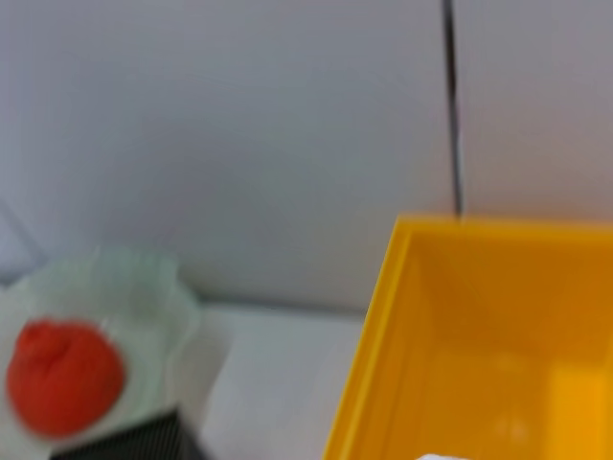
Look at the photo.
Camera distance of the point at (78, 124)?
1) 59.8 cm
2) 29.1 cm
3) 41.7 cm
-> 3
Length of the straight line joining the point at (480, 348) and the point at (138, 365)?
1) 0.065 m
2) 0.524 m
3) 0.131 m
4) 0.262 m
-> 4
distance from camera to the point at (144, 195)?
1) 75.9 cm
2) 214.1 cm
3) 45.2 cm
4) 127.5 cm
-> 3
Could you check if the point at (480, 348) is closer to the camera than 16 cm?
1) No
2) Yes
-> 1
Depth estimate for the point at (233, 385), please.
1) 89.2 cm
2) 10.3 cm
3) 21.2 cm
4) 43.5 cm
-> 4
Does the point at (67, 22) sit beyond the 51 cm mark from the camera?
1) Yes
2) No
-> 2
